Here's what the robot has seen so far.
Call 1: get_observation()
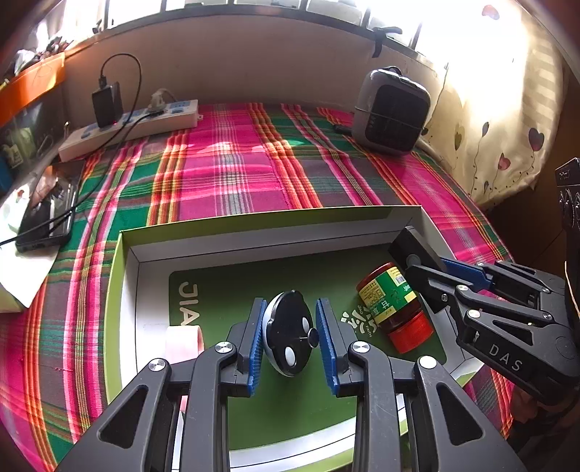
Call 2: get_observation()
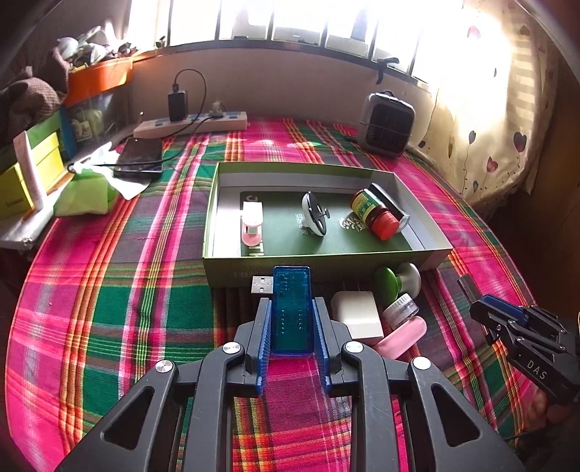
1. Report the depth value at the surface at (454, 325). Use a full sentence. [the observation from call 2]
The surface at (454, 325) sits 16.9cm from the camera.
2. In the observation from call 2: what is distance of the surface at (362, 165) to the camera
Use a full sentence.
From the look of it, the surface at (362, 165) is 37.3cm from the camera.
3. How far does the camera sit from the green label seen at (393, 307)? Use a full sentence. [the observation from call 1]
The z-distance from the camera to the green label seen at (393, 307) is 12.2cm.
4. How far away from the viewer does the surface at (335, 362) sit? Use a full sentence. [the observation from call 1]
The surface at (335, 362) sits 7.1cm from the camera.
